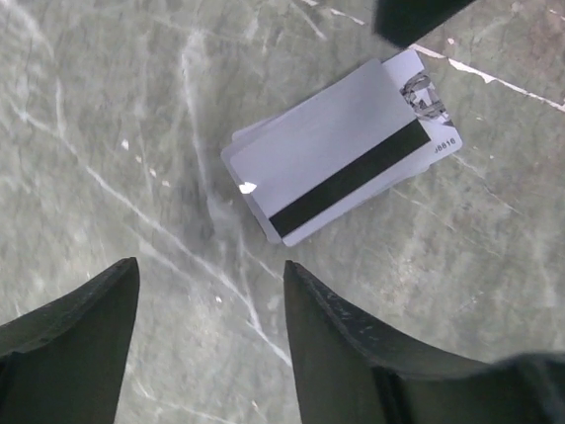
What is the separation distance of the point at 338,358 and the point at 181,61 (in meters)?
0.179

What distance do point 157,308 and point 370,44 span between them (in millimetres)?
173

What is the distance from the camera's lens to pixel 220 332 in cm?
22.7

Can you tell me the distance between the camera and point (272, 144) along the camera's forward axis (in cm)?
21.5

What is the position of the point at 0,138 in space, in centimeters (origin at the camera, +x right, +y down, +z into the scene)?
(-15.3, -4.0, 21.4)

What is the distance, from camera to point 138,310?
22.5cm

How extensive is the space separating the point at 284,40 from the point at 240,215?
0.296 ft

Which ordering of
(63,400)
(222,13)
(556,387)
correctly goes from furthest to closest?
1. (222,13)
2. (63,400)
3. (556,387)

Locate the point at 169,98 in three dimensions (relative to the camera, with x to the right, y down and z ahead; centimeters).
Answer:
(-5.8, -5.8, 21.4)

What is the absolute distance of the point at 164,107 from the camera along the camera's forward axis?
21.5cm

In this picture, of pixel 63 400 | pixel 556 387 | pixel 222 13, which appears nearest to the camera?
pixel 556 387

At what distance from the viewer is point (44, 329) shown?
0.079 meters

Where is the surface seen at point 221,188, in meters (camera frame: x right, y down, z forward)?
(-0.032, -0.012, 0.220)

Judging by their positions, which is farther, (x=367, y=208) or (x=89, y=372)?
(x=367, y=208)

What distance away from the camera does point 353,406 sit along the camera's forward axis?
0.070 m

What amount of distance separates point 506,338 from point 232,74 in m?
0.193

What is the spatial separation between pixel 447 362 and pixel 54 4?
0.239 m

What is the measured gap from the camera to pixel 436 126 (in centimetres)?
21.7

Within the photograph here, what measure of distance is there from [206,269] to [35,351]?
157mm

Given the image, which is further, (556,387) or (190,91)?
(190,91)

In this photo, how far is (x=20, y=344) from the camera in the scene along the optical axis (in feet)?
0.232

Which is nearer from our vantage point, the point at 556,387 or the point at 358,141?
the point at 556,387

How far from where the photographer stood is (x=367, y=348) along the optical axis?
79mm
